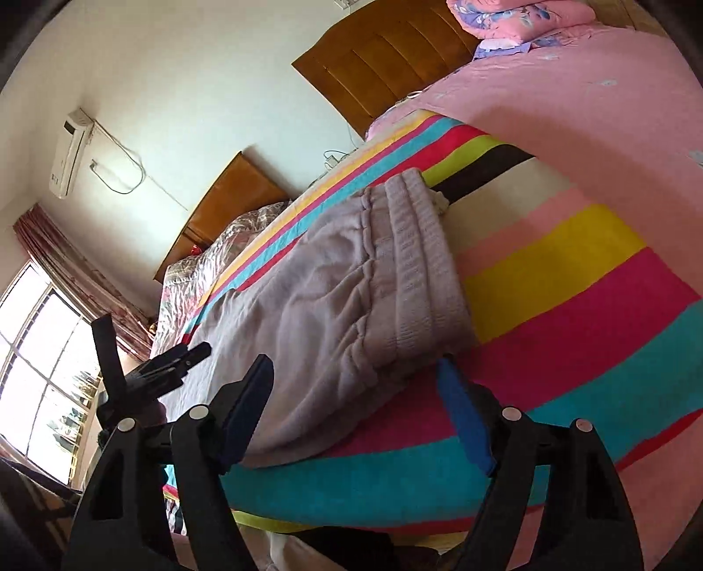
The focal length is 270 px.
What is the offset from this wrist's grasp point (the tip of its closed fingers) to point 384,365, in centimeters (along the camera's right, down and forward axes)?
(1.4, 0.1, 0.5)

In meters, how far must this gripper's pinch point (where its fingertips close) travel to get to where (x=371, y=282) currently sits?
0.065

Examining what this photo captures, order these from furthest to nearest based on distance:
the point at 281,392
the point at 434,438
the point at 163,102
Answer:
the point at 163,102, the point at 281,392, the point at 434,438

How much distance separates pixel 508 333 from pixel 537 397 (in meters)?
0.036

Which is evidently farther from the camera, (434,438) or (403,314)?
(403,314)

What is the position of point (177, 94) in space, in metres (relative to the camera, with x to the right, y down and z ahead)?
(-1.138, -1.277, 1.116)

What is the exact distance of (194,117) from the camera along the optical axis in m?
1.253

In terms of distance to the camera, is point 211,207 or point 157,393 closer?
point 157,393

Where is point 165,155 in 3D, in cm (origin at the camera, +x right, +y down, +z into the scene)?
(-132.8, -95.9, 139.1)

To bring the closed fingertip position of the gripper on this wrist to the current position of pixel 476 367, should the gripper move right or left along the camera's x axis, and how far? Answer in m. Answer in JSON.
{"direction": "right", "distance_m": 0.057}

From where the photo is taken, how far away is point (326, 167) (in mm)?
1577

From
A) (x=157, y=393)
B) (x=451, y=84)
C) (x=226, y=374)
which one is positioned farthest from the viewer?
(x=451, y=84)

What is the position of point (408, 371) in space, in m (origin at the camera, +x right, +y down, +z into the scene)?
(0.029, 0.042, 0.136)

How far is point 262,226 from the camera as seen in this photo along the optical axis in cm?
152.2

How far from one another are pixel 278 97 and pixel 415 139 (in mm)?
1395

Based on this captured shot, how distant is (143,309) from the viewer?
2.254 metres

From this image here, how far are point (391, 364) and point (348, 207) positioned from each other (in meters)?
0.172

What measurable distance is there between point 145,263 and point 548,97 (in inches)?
114.23

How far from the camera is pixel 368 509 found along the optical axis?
0.338ft

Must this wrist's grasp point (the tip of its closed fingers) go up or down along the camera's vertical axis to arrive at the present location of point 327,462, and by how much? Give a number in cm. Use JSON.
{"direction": "down", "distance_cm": 6.5}

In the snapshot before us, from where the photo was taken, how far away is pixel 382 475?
0.111m

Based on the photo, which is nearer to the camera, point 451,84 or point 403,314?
point 403,314

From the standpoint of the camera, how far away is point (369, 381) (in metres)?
0.135

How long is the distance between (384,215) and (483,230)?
87 mm

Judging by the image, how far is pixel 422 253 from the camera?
0.552ft

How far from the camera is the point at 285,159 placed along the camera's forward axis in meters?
1.527

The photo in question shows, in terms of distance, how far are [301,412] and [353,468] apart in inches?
1.75
